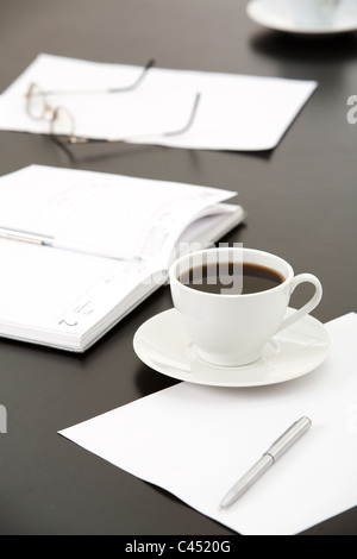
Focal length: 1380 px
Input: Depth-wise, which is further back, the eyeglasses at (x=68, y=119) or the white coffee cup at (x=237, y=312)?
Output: eyeglasses
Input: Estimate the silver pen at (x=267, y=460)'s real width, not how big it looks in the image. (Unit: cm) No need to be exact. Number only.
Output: 1
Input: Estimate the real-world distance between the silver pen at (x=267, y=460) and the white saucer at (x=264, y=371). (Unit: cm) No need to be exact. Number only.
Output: 10
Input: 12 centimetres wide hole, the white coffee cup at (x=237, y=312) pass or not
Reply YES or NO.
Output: YES
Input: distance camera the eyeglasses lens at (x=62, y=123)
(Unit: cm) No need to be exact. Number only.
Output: 154
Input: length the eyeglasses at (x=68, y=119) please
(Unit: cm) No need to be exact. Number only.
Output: 19
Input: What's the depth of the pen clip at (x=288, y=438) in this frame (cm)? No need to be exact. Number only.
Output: 92
